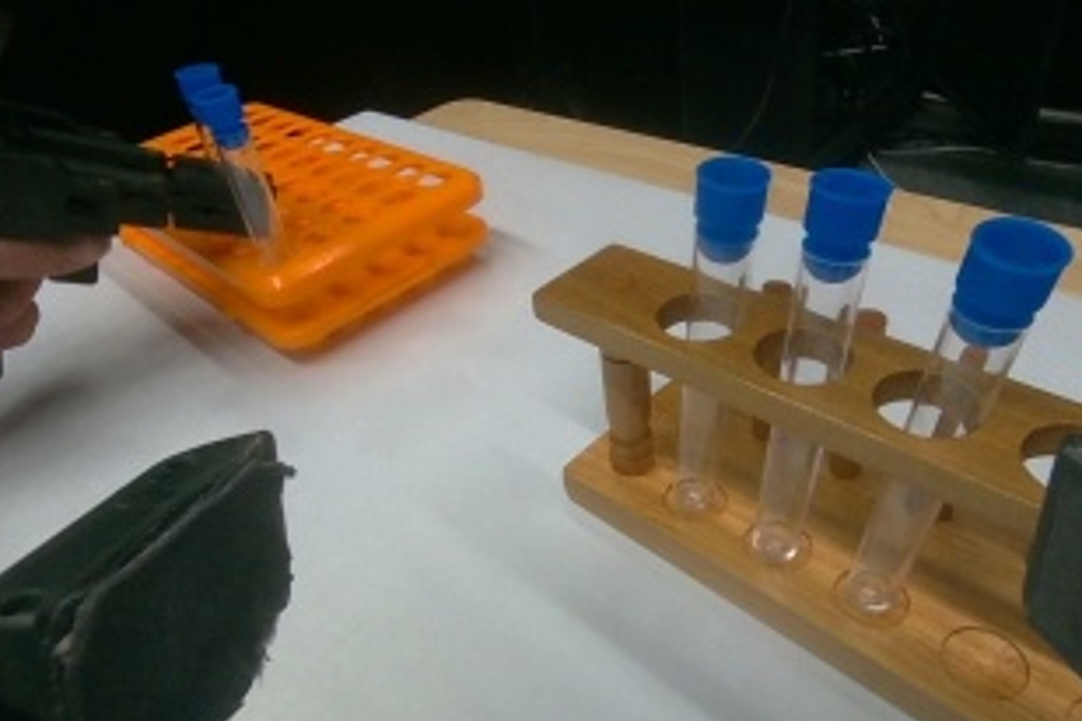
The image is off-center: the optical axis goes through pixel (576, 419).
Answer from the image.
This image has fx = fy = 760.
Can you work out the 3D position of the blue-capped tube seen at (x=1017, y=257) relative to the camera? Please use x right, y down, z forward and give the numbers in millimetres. 75, -28, 129
